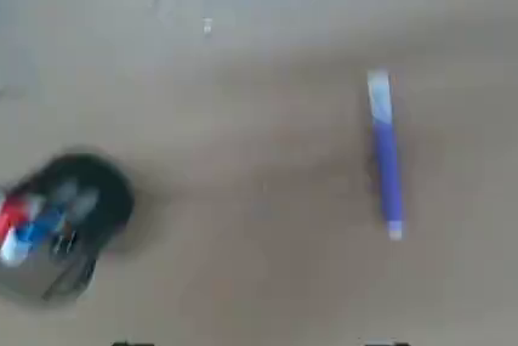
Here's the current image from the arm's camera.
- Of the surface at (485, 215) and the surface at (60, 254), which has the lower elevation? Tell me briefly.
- Of the surface at (485, 215) and the surface at (60, 254), the surface at (485, 215) is lower.
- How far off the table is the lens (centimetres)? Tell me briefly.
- The lens's height over the table is 37.1 cm.
